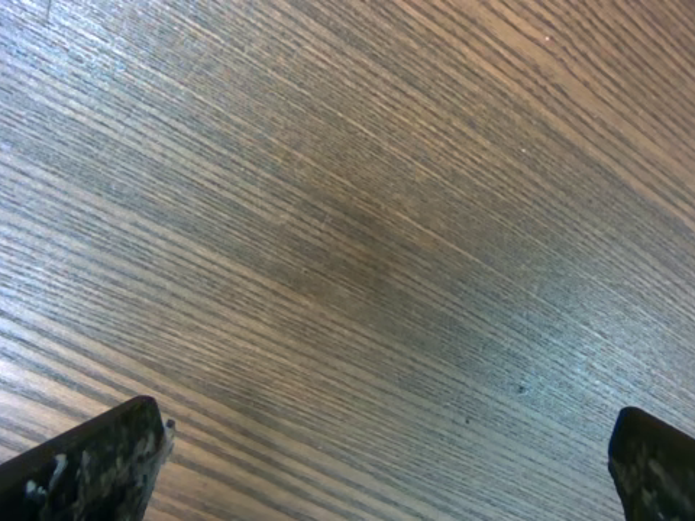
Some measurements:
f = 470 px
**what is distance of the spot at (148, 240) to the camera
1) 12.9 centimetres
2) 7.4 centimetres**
1) 12.9 centimetres

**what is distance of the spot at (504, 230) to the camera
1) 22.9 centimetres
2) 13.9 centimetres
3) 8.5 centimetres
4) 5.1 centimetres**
2) 13.9 centimetres

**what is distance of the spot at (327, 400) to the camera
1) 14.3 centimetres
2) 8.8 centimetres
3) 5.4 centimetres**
1) 14.3 centimetres

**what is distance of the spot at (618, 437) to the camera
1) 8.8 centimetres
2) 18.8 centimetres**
1) 8.8 centimetres

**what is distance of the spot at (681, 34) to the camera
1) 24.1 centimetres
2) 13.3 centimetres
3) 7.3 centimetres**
2) 13.3 centimetres

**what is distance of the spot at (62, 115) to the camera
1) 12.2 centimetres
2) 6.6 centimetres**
1) 12.2 centimetres

